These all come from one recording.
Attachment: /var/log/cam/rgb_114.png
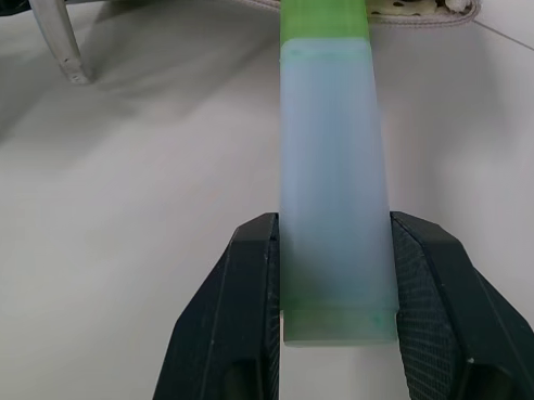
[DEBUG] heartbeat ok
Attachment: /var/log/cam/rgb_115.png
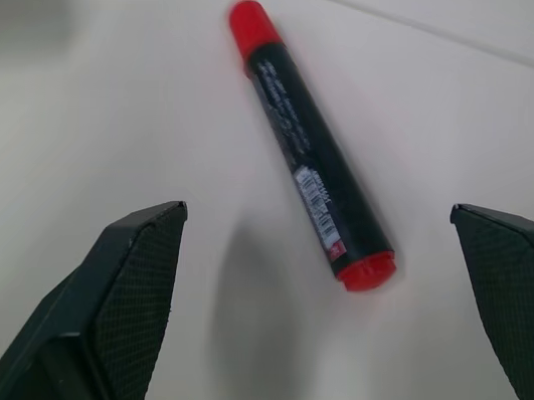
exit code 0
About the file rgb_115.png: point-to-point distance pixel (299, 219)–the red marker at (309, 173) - 1.6 cm
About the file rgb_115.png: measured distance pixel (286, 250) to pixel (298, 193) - 2.1 cm
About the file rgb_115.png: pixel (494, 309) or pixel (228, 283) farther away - pixel (228, 283)
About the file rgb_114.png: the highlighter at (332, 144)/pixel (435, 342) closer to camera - pixel (435, 342)
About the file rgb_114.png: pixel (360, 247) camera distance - 8.6 cm
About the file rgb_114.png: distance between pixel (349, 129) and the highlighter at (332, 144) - 0.6 cm
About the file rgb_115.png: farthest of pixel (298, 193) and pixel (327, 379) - pixel (298, 193)
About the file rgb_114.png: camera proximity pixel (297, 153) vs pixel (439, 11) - pixel (297, 153)
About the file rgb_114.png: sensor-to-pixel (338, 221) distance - 8.9 cm
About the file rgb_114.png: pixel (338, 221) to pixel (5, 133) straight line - 16.4 cm
